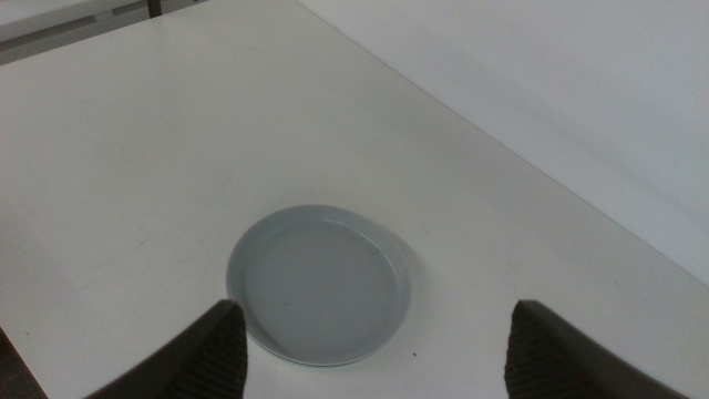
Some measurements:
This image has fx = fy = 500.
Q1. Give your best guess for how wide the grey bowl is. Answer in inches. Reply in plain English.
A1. Probably around 7.3 inches.

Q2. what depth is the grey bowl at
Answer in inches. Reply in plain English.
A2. Roughly 20.6 inches.

